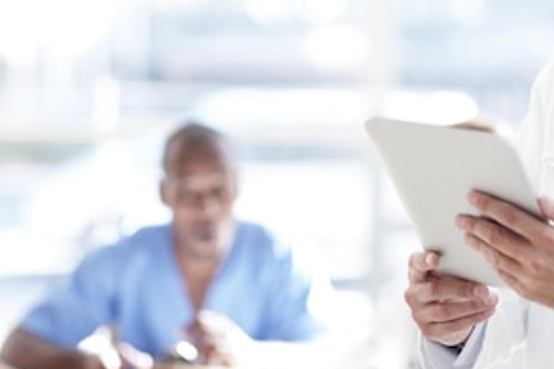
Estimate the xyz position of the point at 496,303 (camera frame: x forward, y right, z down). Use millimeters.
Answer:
(2152, 277, 150)

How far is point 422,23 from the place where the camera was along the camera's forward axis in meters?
6.21

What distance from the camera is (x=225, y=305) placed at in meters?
4.39

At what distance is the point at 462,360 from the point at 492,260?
37 cm

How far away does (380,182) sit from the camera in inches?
242

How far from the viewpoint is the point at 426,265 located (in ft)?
6.89

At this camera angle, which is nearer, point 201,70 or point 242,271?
point 242,271

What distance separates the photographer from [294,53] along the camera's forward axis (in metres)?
6.21

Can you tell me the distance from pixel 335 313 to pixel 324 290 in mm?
67

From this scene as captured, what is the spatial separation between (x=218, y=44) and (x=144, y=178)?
56 centimetres

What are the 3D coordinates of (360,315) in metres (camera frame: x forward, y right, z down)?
(6.28, 0.31, 0.48)

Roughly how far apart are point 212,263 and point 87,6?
2.10 meters

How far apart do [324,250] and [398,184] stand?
429 cm

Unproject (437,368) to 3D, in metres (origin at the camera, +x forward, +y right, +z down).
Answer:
(2.26, 0.21, 0.24)

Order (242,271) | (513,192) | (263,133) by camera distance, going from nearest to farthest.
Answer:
(513,192) < (242,271) < (263,133)

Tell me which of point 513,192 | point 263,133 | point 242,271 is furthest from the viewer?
point 263,133

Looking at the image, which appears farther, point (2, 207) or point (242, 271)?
point (2, 207)

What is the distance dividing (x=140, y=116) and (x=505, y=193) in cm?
441

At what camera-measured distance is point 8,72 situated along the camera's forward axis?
6239 millimetres

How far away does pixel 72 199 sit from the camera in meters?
6.21

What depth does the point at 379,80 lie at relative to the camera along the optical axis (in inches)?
243

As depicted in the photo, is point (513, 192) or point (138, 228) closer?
point (513, 192)

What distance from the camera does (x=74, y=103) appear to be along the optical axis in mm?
6231
